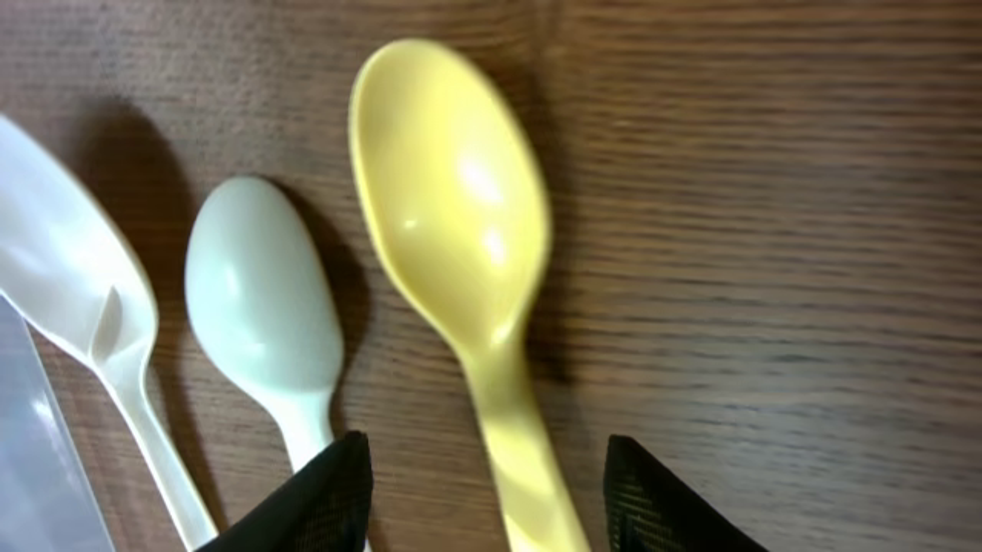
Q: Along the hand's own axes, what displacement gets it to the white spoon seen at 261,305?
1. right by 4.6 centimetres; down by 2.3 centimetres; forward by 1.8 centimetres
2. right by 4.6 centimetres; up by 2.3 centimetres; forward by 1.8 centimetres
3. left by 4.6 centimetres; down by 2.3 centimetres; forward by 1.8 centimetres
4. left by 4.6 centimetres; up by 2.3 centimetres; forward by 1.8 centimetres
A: 4
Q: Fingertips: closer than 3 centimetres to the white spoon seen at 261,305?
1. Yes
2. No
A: 2
